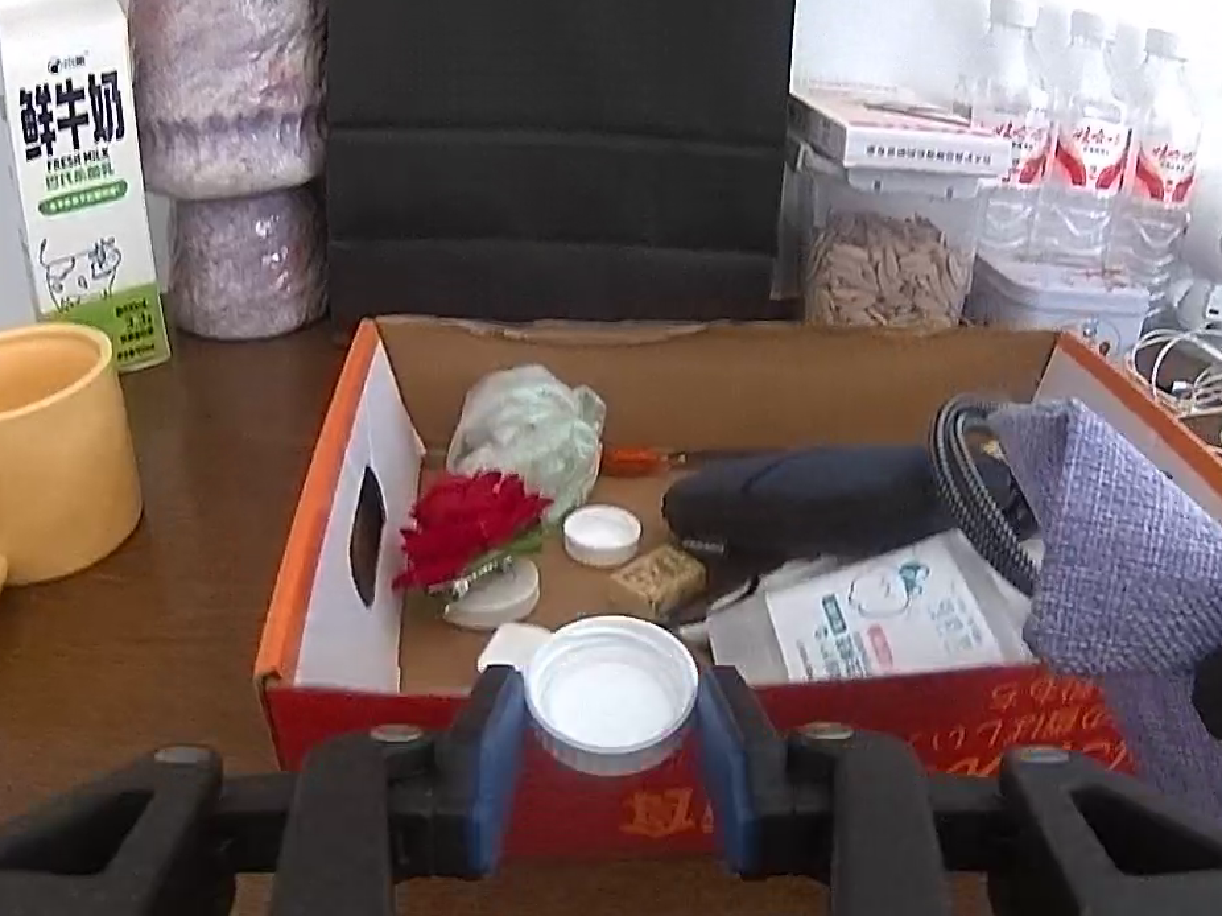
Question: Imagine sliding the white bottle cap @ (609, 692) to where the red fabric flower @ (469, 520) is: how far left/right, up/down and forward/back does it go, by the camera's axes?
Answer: 4.8 cm left / 1.2 cm up / 18.4 cm forward

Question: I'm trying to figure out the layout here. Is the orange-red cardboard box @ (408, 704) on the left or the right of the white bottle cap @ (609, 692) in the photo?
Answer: left

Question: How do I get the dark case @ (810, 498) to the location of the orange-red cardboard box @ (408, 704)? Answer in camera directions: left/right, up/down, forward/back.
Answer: 10.8 cm left / 4.2 cm down / 8.9 cm back

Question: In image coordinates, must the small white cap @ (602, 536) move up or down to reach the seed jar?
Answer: up

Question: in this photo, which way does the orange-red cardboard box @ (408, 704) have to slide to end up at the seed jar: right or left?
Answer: right

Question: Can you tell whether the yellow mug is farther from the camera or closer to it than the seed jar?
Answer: closer

